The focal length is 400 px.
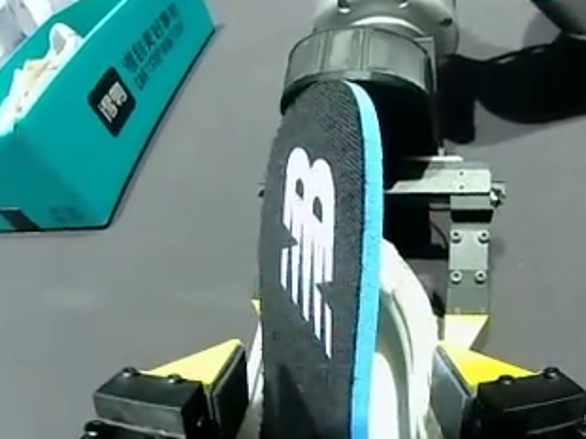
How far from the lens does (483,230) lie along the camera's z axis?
0.18 m

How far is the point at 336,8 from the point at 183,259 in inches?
8.64

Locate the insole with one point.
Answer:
[325, 298]

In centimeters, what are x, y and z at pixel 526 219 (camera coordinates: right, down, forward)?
(15.8, 0.1, 23.9)

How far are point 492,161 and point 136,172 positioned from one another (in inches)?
13.71

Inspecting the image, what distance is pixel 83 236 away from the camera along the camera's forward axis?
0.38 metres

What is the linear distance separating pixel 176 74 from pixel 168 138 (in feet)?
0.36

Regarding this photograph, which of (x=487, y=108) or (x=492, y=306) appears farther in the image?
(x=487, y=108)

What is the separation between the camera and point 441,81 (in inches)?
13.50

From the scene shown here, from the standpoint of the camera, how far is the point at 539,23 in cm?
35.5

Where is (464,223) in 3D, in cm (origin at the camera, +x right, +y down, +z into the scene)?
(8.4, 0.2, 18.5)

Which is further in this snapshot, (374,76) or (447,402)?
(374,76)

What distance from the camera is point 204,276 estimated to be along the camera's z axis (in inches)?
11.85

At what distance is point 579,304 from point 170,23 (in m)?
0.52

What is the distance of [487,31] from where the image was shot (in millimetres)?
372

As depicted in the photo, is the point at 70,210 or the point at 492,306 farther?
the point at 70,210

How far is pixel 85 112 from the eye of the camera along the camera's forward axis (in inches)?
13.33

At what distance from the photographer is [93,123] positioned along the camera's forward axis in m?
0.35
